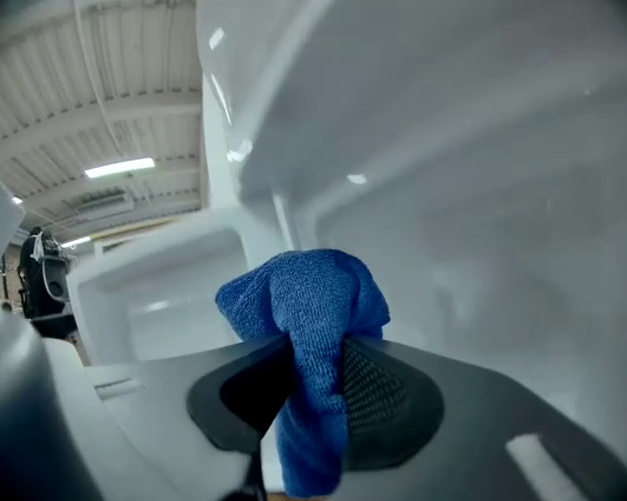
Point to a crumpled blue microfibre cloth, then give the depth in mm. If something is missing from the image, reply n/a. (305, 304), 73 millimeters
